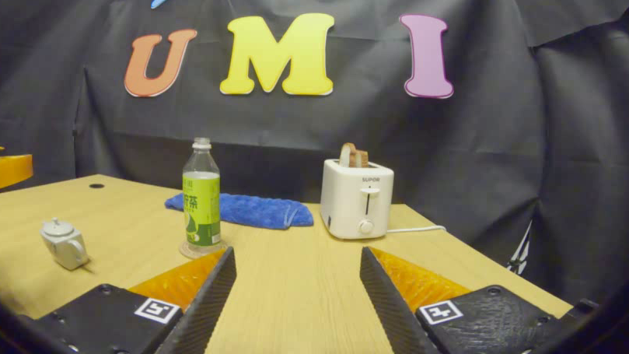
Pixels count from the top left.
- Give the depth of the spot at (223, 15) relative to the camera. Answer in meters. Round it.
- roughly 0.64 meters
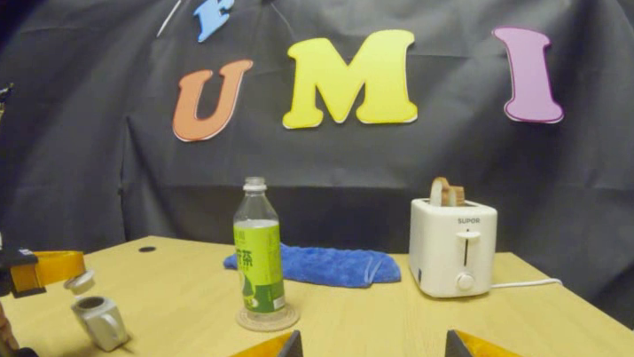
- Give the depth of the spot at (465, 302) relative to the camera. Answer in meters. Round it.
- roughly 0.35 meters
